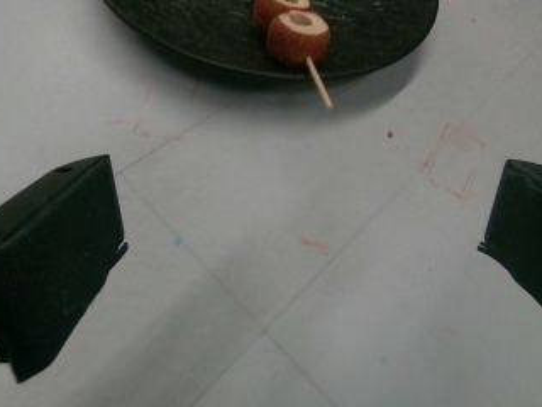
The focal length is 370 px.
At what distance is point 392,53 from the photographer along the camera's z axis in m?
0.195

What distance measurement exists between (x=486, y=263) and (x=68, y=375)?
17.7cm

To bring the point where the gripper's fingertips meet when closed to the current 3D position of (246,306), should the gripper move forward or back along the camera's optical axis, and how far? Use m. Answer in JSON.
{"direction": "forward", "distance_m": 0.037}

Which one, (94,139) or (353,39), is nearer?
(94,139)

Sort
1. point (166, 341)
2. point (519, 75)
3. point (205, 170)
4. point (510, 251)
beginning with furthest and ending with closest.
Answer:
point (519, 75)
point (205, 170)
point (166, 341)
point (510, 251)

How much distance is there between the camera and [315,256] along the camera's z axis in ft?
0.518

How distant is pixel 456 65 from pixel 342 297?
0.175 meters

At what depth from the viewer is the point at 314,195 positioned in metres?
0.172

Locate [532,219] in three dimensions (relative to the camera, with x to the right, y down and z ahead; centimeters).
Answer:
(5.3, 0.3, 7.2)

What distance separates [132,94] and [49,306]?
145mm

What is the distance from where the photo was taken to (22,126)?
17.0cm

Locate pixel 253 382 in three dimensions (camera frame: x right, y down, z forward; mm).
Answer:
(-6, 64, 132)

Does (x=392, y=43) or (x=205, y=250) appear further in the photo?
(x=392, y=43)

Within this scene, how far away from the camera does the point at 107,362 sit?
130mm

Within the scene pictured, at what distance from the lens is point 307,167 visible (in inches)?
7.06

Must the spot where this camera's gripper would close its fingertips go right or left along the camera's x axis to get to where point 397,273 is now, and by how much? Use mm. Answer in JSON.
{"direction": "right", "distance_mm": 47}

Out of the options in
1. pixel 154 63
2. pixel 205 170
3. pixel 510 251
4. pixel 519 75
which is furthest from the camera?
pixel 519 75

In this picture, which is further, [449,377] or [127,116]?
[127,116]

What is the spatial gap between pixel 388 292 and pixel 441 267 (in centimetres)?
2.9

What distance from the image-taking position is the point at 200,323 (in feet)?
0.458

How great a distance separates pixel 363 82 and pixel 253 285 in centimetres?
13.6

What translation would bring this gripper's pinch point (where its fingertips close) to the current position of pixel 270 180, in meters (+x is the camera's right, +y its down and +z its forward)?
(-0.008, -0.006, 0.065)

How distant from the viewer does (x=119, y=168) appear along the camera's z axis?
0.166 m

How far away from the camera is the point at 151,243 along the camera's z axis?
15.2 centimetres

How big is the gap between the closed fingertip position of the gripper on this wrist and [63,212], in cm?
6.0

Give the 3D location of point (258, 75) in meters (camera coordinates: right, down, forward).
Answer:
(-0.006, -0.060, 0.171)
